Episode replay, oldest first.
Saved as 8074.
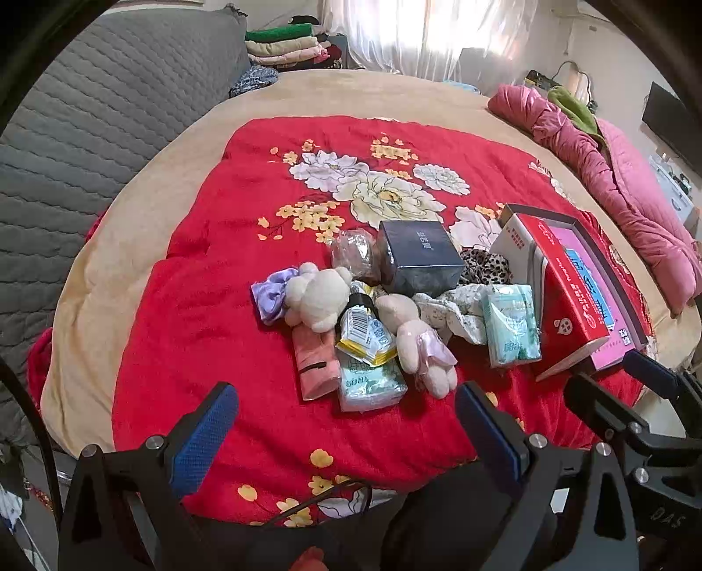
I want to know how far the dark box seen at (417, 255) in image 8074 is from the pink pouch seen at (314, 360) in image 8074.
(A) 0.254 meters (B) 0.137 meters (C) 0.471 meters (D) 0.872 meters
(B)
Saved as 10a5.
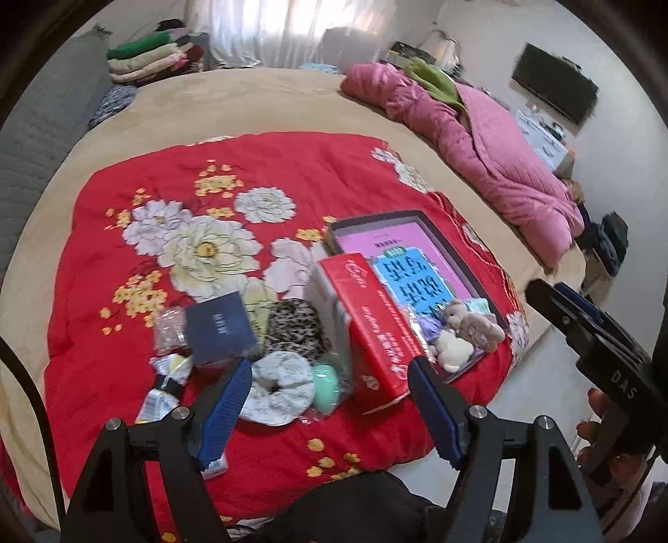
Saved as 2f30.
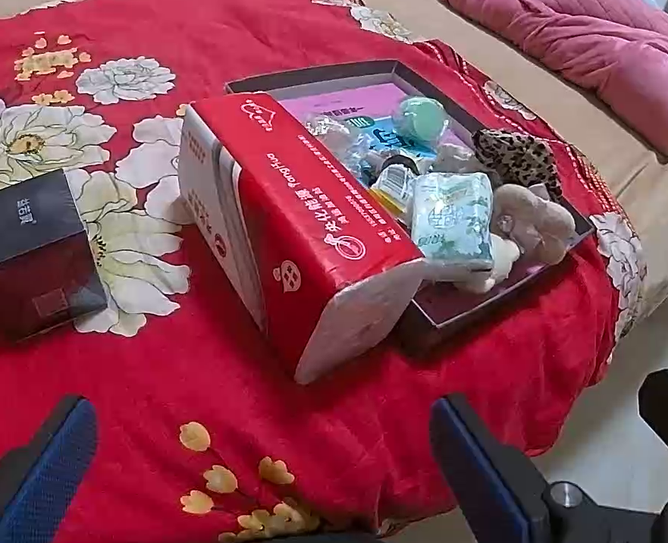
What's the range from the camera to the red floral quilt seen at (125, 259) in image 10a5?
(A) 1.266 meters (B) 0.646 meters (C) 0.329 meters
(C)
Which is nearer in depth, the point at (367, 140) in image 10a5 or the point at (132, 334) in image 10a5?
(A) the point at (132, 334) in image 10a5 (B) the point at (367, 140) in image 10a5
(A)
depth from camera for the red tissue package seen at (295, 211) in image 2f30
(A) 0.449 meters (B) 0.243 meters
(B)
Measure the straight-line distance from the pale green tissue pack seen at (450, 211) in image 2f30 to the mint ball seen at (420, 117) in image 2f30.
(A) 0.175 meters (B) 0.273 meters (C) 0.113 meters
(A)
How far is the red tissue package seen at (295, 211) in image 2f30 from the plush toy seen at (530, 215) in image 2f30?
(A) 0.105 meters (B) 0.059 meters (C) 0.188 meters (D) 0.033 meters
(C)
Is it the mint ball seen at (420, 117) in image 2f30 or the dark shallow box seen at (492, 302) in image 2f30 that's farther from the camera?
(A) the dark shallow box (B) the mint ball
(B)
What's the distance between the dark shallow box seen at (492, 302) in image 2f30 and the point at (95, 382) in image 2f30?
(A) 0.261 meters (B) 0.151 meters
(A)
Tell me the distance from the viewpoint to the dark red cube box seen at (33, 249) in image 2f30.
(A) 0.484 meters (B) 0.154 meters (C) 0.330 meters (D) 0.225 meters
(D)
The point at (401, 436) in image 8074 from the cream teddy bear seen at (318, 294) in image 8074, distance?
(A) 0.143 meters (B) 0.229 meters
(A)
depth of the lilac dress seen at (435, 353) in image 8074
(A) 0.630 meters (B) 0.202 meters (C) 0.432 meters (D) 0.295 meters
(B)
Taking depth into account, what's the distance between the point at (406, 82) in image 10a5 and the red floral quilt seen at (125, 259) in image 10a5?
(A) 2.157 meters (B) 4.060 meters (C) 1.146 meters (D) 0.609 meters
(C)
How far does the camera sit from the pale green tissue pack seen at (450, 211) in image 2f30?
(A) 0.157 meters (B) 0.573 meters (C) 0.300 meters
(C)
